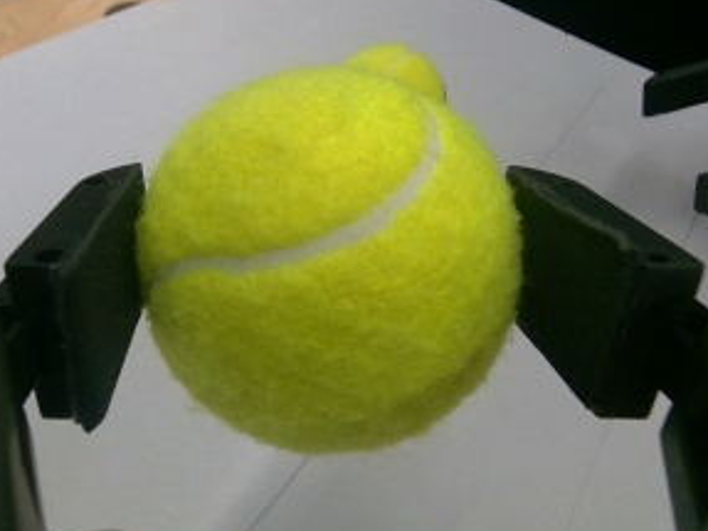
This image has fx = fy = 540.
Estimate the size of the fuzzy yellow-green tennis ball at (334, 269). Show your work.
Real size ≈ 6.5 cm
Edge pixels: (281, 72), (382, 446)
Size in pixels = √((382 − 281)² + (446 − 72)²) = 387 px
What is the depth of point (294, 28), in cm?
40.7
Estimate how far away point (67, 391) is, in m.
0.081
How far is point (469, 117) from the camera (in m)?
0.367
